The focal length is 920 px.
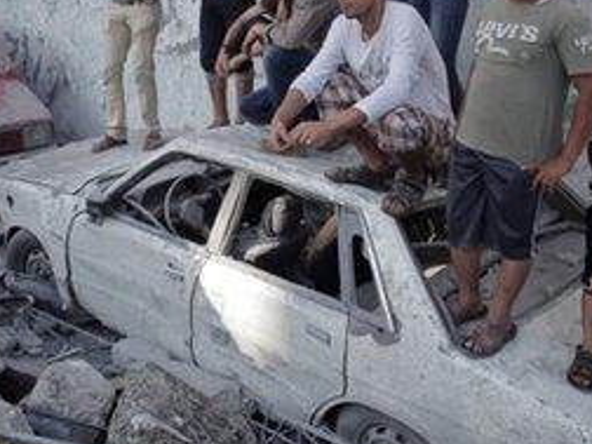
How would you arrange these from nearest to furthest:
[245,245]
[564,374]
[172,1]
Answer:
1. [564,374]
2. [245,245]
3. [172,1]

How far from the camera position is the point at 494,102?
367 cm

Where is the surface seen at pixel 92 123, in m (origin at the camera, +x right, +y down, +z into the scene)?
(-2.08, -1.01, 9.25)

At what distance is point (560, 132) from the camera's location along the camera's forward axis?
12.0 ft

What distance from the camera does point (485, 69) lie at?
3.69 metres

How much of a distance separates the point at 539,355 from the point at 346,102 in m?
1.39

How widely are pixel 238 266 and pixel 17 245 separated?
186cm

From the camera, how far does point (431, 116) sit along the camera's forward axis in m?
4.27

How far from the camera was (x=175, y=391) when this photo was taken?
3764mm

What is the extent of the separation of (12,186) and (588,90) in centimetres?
332

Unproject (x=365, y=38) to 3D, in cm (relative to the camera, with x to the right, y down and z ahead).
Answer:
(31, -84, 432)

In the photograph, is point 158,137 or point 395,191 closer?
point 395,191

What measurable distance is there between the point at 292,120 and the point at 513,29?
117 centimetres

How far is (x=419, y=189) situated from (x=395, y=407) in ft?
3.09

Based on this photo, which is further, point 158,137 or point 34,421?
point 158,137

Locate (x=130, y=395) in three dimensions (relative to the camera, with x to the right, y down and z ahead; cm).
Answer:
(-67, 70, 371)

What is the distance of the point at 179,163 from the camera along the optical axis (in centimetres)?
474

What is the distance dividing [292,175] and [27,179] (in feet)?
6.72

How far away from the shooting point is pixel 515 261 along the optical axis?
12.3 ft

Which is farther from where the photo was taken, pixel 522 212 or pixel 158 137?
pixel 158 137

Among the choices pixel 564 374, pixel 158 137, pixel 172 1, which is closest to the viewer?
pixel 564 374

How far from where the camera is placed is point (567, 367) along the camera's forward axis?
3705 mm

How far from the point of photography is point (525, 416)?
350 centimetres
